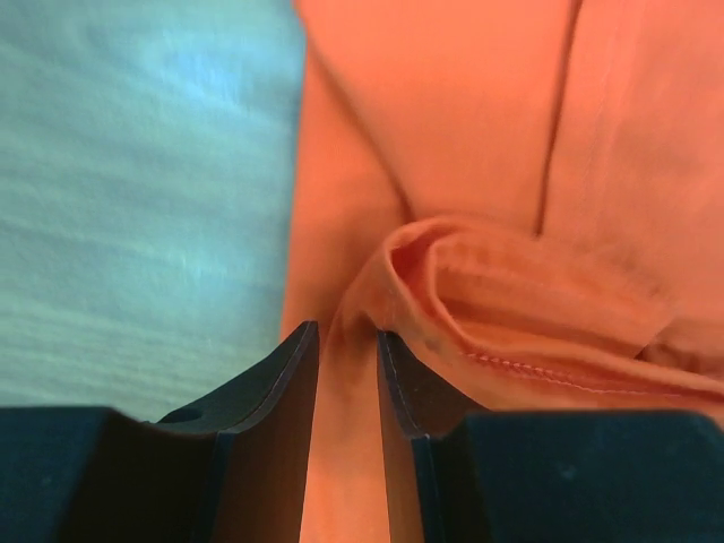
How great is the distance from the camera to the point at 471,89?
14.3 cm

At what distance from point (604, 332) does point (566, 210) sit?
4.6cm

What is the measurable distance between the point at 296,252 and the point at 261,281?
0.057 feet

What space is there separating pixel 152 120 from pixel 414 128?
0.278 ft

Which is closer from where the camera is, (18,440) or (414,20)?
(18,440)

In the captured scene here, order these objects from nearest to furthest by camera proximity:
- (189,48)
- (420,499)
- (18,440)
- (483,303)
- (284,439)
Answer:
(18,440) → (420,499) → (284,439) → (189,48) → (483,303)

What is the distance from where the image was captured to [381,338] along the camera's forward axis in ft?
0.414

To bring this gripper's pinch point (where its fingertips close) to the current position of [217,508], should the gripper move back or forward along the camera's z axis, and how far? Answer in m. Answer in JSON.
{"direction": "back", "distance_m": 0.091}

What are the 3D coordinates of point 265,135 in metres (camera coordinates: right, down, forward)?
(-0.033, -0.046, 0.144)

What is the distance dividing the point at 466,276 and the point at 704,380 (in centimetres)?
9.7

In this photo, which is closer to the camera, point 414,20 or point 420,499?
point 420,499

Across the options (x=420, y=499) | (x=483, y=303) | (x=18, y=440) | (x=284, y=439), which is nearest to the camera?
(x=18, y=440)

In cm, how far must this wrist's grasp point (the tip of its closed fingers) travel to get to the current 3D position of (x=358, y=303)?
1.3

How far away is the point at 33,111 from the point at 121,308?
0.069m

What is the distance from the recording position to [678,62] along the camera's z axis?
0.141 meters

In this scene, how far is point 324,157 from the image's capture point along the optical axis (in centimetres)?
14.7

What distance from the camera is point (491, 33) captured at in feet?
0.453

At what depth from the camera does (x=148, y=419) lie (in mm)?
175

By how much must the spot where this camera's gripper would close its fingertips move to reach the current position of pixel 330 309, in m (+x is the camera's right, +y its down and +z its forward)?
(-0.006, -0.007, 0.013)

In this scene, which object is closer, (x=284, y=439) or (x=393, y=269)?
(x=284, y=439)

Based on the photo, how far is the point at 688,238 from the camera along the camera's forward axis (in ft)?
0.515

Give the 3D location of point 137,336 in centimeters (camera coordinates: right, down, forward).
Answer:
(-8.5, 2.2, 16.4)

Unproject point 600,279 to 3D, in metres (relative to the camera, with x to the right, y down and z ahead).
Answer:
(0.085, 0.001, 0.159)

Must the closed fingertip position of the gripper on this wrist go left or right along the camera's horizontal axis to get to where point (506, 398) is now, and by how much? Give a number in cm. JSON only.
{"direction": "right", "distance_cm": 5.8}

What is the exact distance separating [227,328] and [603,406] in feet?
0.467

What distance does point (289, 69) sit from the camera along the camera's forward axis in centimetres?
13.9

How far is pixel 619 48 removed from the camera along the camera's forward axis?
13.9 cm
